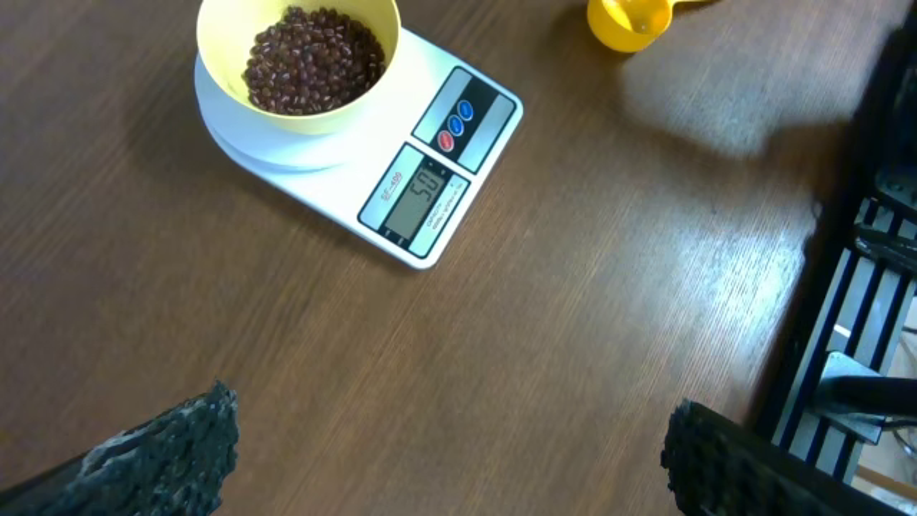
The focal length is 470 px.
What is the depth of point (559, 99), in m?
0.38
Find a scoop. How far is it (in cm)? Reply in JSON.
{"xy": [628, 22], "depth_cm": 37.4}
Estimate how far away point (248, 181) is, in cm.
34.2
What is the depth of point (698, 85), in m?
0.39
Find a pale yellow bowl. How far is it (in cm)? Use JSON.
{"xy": [234, 20], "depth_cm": 29.4}
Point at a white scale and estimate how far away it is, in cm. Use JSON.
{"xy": [390, 177], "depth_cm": 32.7}
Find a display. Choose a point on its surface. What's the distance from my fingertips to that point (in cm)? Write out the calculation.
Where the fingertips would meet: at (454, 423), depth ≈ 9.5 cm
Display: at (424, 187), depth ≈ 33.1 cm
Forward = object depth - fingertip depth = 33.1 - 9.5 = 23.6 cm
Right of the fingertips ≈ -2.3 cm
Down from the fingertips ≈ -8.5 cm
Straight-line distance = √(forward² + right² + down²) = √(23.6² + (-2.3)² + (-8.5)²) = 25.2 cm
